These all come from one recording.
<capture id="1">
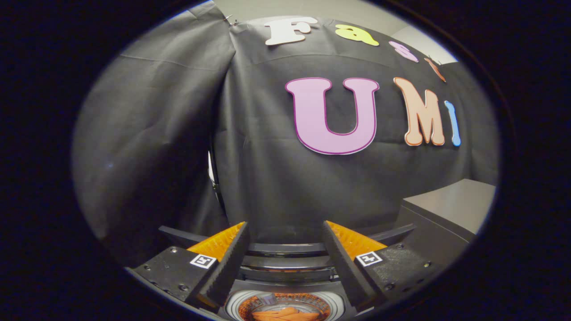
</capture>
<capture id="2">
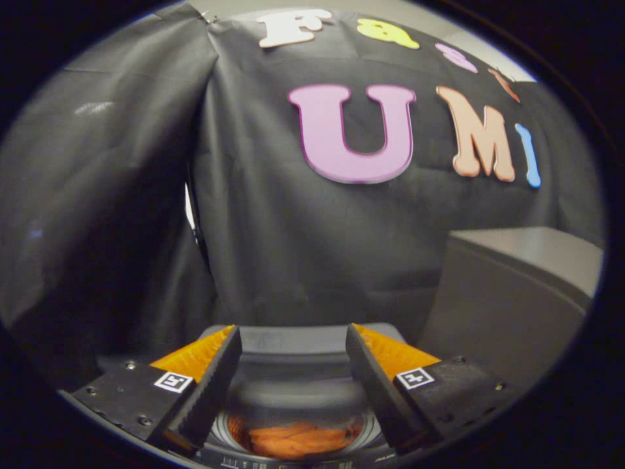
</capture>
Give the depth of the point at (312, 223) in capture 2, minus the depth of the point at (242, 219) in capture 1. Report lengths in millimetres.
107
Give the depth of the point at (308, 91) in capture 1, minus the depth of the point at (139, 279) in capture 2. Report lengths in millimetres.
135
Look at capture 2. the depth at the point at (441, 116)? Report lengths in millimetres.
392
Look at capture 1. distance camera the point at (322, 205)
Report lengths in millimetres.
482
